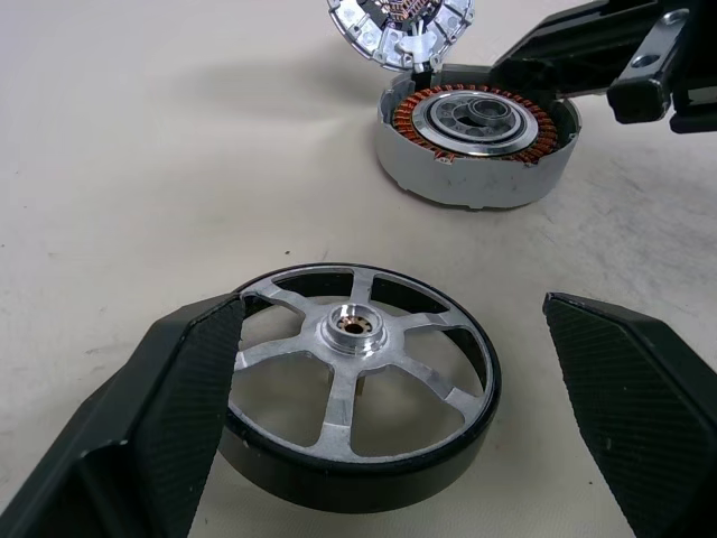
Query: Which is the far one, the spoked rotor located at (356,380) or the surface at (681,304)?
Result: The surface at (681,304).
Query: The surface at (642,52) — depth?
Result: About 12.1 cm.
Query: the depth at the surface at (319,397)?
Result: About 13.6 cm.
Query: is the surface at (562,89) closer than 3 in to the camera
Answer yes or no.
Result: No.
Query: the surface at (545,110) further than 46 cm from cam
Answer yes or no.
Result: No.
